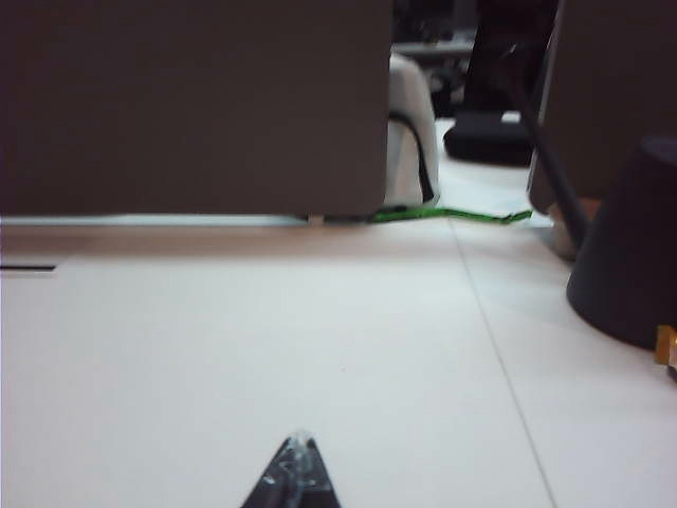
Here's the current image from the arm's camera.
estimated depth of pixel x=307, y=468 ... 0.33 meters.
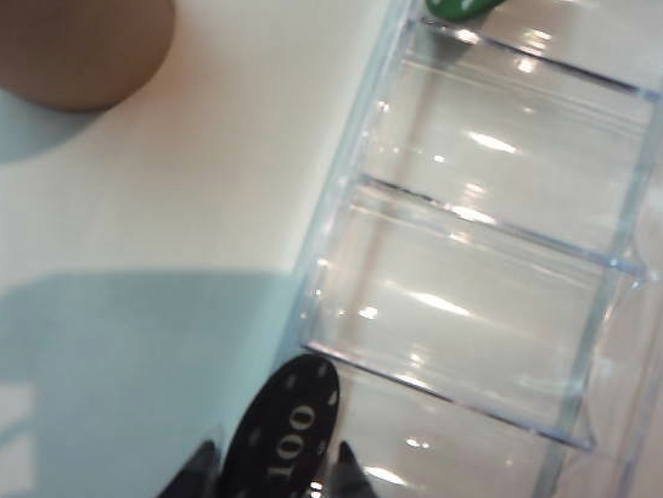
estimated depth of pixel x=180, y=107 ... 0.15 meters.
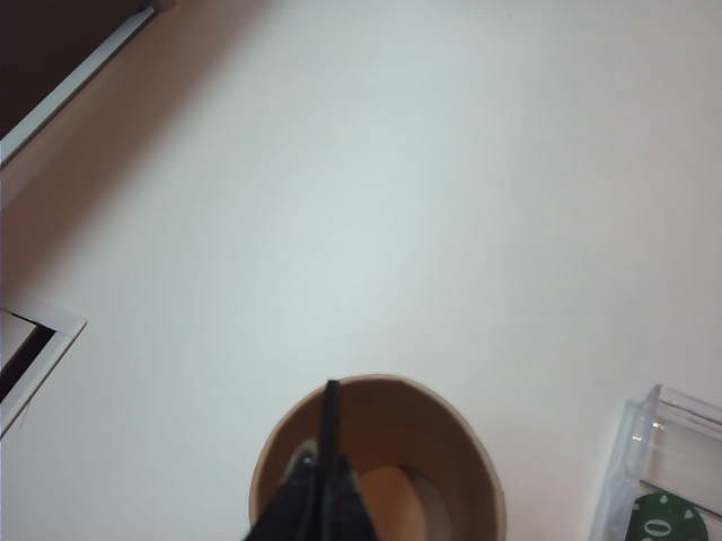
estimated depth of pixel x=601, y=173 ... 0.33 meters.
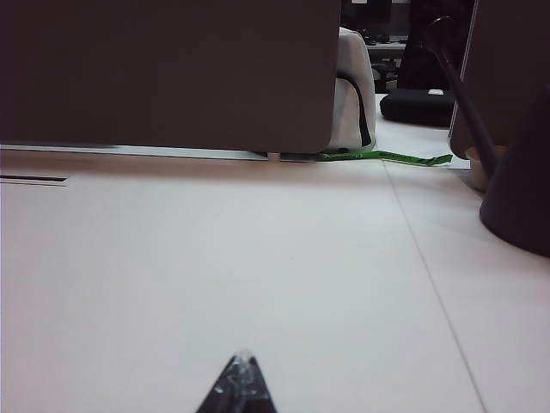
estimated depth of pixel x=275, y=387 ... 0.28 meters.
